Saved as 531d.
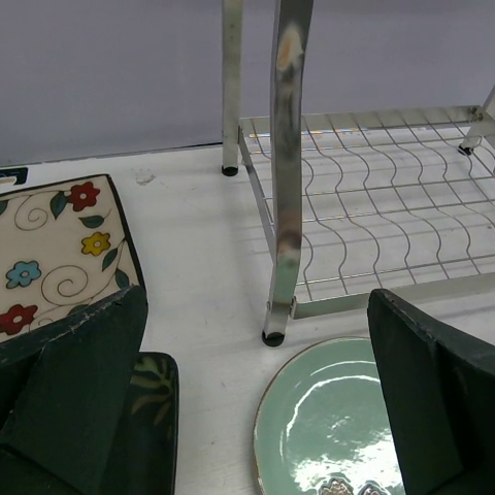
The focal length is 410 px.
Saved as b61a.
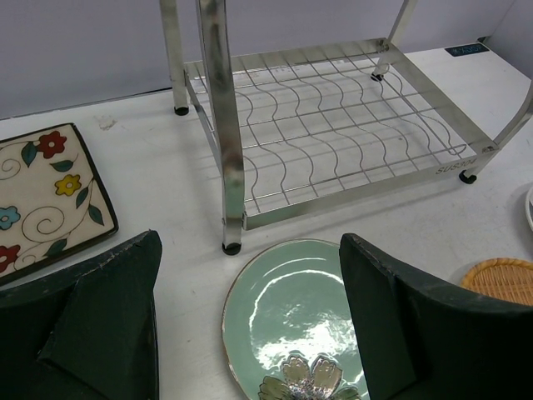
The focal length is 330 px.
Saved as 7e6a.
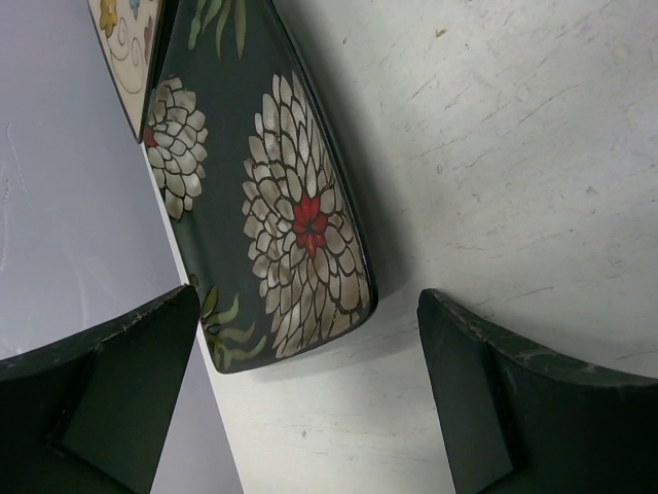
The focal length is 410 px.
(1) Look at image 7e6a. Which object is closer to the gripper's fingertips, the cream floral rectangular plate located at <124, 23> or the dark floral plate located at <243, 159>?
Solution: the dark floral plate
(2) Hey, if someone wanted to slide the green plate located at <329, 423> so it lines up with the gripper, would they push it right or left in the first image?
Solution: left
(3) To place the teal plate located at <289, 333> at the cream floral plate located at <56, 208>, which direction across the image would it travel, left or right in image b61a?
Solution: left
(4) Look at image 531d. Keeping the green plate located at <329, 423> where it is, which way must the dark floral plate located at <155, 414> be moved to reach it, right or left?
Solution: right
